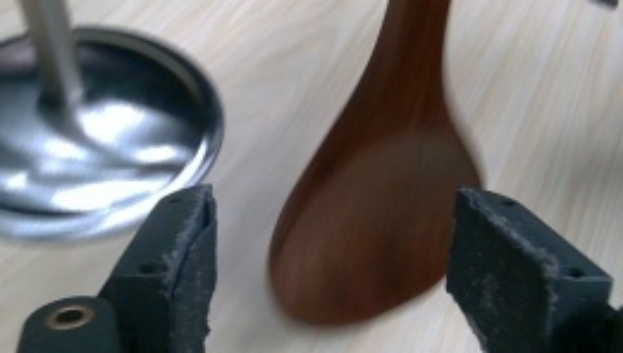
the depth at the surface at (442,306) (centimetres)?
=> 22.7
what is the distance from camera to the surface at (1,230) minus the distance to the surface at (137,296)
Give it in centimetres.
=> 13.9
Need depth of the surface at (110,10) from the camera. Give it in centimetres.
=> 32.1
